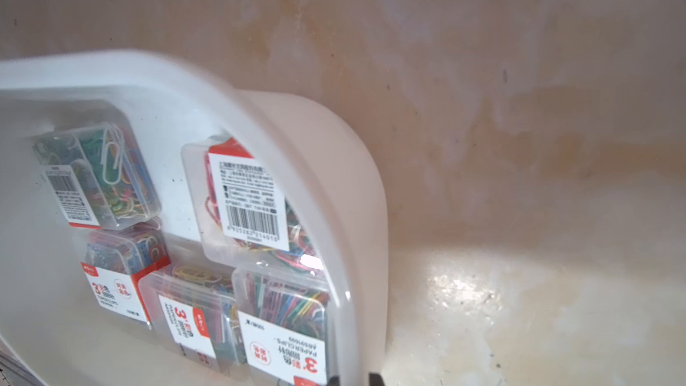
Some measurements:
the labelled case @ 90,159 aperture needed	5.7 cm
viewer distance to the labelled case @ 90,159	15.4 cm
